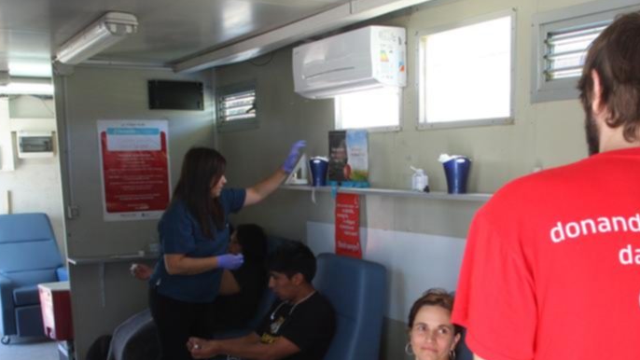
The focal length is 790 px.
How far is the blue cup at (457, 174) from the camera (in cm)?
279.3
